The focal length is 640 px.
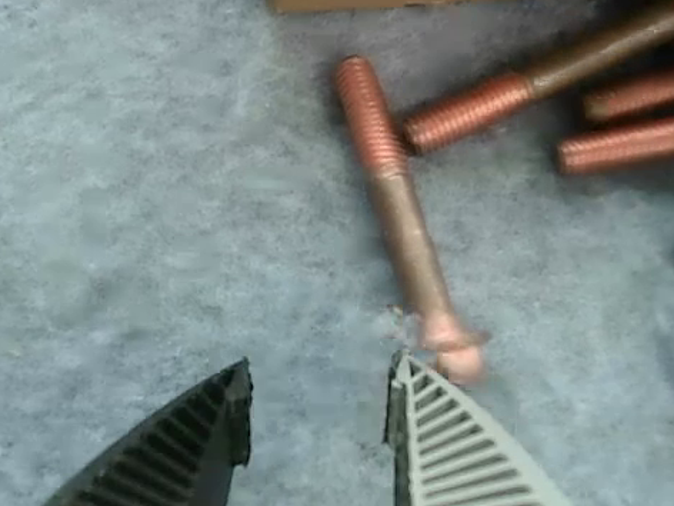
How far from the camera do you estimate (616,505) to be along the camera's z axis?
13.9 cm

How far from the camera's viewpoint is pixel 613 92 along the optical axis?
0.15 metres

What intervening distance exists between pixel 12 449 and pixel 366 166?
99mm

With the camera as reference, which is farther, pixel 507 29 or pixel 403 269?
pixel 507 29

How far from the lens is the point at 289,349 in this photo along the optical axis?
0.14m

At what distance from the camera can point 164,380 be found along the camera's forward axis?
0.14 metres

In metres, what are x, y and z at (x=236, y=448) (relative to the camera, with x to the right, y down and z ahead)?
(-0.019, 0.037, 0.119)

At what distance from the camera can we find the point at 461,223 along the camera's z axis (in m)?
0.15

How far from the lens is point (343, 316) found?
0.14 meters

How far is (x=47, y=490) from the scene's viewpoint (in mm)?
133

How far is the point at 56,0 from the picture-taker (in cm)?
15.4

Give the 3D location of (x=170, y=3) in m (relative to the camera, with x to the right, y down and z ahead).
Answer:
(-0.040, -0.060, 0.156)

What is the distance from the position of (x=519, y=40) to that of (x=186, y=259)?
0.09 m

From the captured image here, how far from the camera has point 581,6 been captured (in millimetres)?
160

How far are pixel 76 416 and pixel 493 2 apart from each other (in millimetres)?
135

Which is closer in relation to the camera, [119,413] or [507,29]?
[119,413]

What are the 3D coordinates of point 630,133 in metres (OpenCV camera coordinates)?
(0.063, -0.025, 0.145)

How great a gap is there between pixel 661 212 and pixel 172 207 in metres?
0.11

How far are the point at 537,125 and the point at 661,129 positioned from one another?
0.082ft
